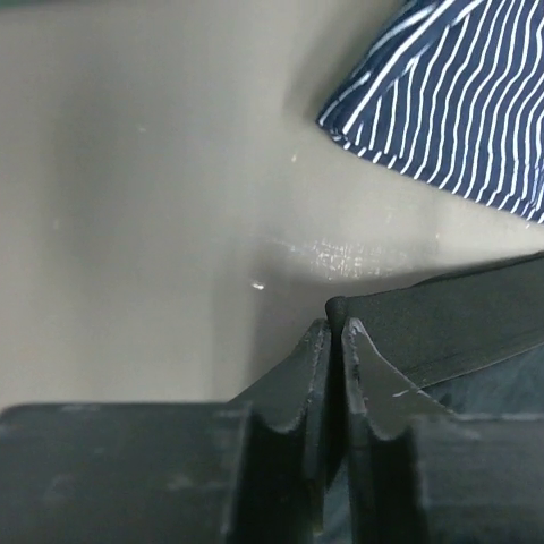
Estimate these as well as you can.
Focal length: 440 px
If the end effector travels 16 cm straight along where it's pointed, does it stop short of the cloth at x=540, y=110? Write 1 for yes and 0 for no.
0
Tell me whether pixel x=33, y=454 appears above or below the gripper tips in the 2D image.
below
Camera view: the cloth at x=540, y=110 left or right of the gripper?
right
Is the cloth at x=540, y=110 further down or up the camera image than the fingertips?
up
